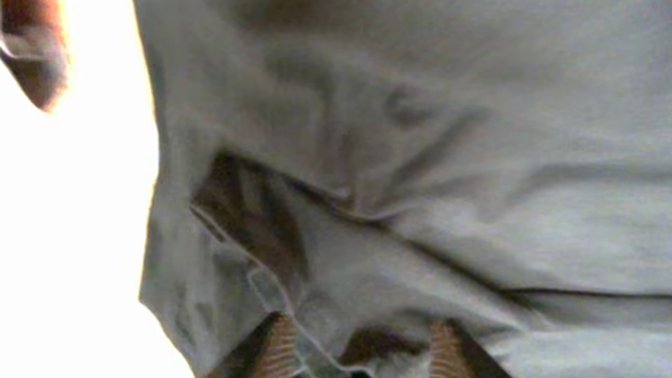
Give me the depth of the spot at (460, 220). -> 20.6 cm.
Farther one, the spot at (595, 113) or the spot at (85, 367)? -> The spot at (85, 367).
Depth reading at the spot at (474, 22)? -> 16.5 cm.
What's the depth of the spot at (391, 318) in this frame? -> 23.9 cm.
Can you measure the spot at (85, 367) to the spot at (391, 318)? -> 20.8 cm.
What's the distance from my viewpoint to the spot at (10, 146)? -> 22.4 cm.
